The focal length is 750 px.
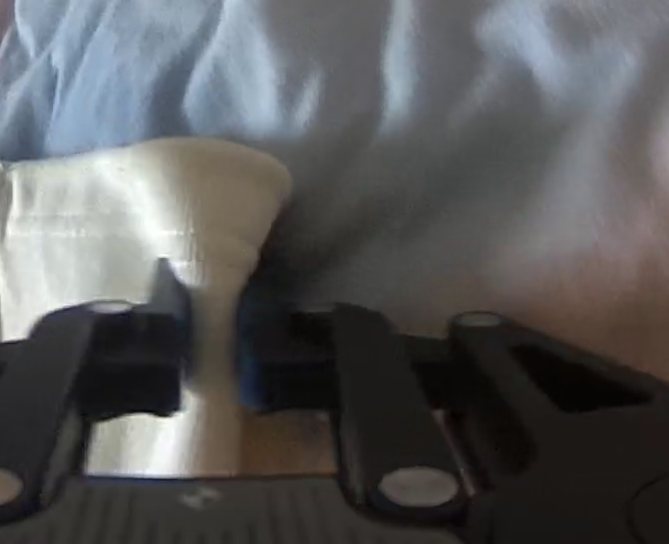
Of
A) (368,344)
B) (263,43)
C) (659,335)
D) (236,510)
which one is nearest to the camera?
(236,510)

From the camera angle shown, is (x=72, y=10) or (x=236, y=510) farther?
(x=72, y=10)

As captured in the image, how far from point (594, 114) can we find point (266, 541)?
0.329 feet

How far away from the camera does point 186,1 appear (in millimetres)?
197

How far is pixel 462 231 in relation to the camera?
0.463ft

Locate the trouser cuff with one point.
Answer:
[71, 227]

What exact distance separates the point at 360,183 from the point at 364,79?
2.3 cm

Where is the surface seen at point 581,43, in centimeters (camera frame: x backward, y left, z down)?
(-13.1, -4.8, -4.0)

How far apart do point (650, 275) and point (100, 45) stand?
0.594 ft

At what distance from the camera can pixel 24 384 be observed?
75 millimetres

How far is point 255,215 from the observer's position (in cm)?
14.2

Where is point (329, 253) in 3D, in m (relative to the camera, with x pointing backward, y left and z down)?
(-0.155, 0.001, -0.004)

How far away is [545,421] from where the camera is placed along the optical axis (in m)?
0.07

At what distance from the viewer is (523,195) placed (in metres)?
0.14

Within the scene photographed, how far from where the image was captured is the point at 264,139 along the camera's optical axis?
16.9 centimetres

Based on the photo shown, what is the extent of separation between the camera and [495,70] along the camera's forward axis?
0.14 metres

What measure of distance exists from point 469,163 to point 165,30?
0.10 metres

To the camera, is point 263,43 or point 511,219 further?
point 263,43
